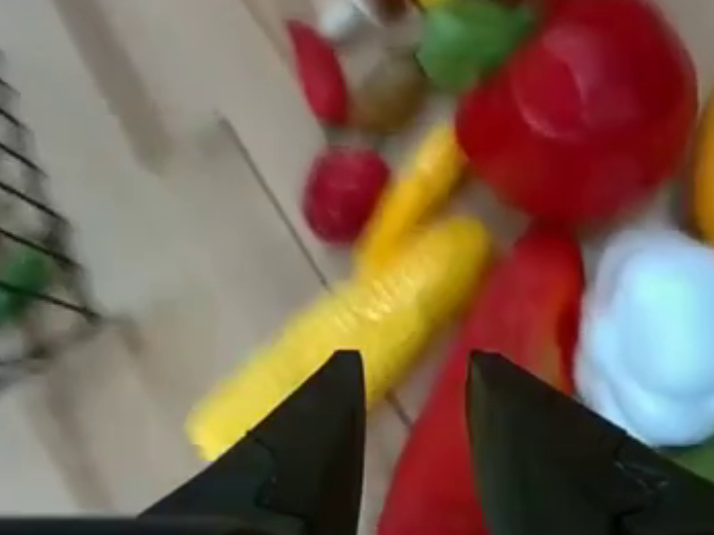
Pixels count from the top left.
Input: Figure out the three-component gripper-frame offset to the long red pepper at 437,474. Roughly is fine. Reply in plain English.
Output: About 1 cm to the right, 7 cm down and 7 cm forward.
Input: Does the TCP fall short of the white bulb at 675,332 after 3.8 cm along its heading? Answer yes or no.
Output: yes
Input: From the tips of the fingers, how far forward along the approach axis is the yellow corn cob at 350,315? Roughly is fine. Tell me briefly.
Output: Around 10 cm to go.
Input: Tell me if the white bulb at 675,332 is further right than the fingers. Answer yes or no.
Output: yes
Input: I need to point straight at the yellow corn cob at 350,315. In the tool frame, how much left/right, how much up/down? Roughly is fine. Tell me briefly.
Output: It's 1 cm to the left and 3 cm down.
